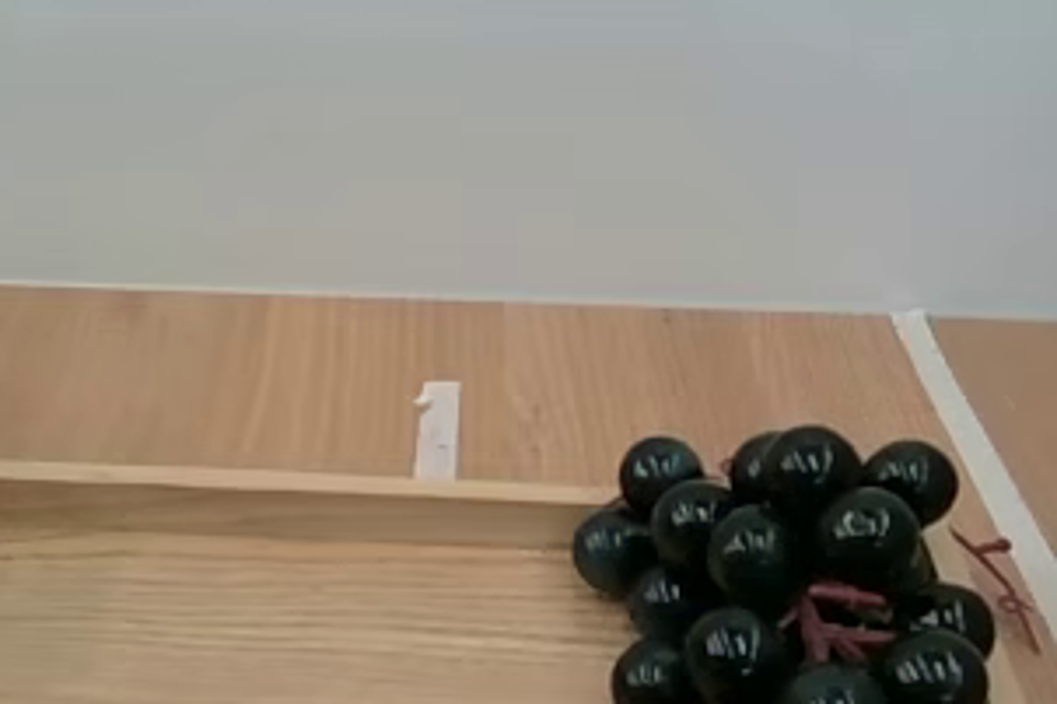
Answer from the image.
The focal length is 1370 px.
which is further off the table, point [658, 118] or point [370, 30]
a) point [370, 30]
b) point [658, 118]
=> a
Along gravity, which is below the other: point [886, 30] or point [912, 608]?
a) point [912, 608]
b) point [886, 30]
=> a
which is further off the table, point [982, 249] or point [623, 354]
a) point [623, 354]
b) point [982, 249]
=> b
